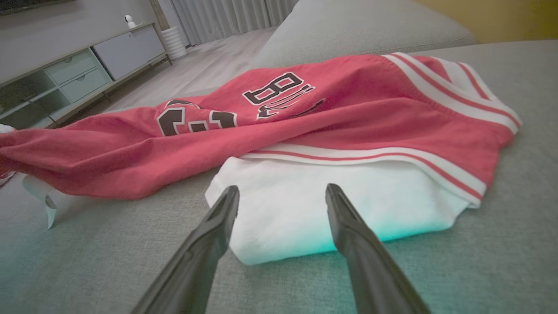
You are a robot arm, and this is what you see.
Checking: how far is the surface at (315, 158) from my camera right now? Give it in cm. 15.8 cm
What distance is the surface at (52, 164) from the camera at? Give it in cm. 17.8 cm
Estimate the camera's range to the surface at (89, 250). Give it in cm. 16.5 cm
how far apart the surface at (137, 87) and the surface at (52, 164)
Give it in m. 2.677 m
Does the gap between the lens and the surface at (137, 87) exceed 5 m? no
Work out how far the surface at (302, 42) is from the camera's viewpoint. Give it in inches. 21.7 in
